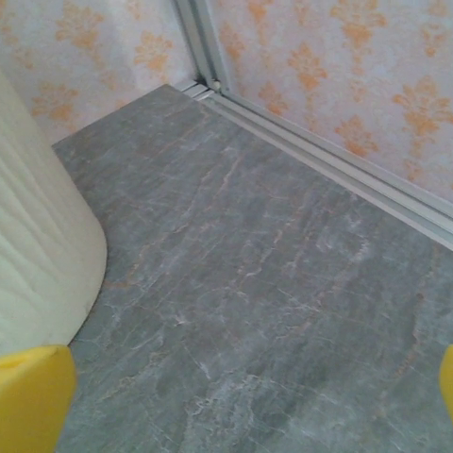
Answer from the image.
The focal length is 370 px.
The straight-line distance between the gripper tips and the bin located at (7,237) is 17.2 cm.
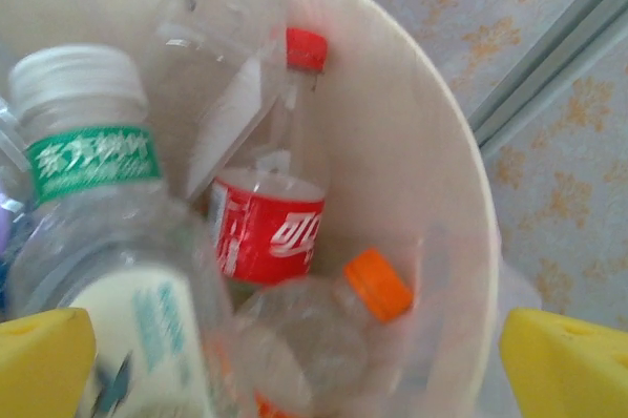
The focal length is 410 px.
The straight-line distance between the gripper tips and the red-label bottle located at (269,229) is 10.7 cm.
